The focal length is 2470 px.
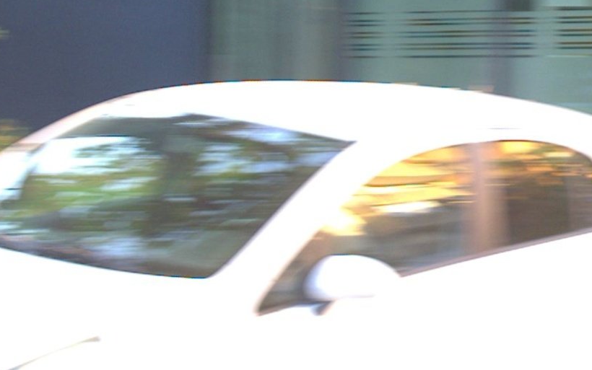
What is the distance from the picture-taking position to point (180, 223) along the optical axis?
29.9 feet

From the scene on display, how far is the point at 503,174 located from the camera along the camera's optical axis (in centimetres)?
857

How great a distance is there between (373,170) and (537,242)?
90cm

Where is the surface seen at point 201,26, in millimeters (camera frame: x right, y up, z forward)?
(-930, 1554, 24362)

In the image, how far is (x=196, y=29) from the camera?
80.1 feet

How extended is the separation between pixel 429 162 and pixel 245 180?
0.69m

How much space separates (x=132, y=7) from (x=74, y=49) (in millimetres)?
850

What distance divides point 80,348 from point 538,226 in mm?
2174

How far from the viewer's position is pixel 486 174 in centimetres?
850

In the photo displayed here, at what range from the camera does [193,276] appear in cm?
760

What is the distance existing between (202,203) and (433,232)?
113 centimetres

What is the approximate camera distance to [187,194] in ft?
30.3

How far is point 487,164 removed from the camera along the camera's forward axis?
8.58 m

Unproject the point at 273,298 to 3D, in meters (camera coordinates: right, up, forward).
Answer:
(-0.07, -0.34, 7.59)

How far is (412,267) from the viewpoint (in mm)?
8372

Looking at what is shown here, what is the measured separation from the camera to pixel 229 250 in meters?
7.75

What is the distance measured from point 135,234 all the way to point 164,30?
641 inches

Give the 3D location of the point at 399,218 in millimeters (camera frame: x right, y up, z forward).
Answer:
(361, -114, 8637)
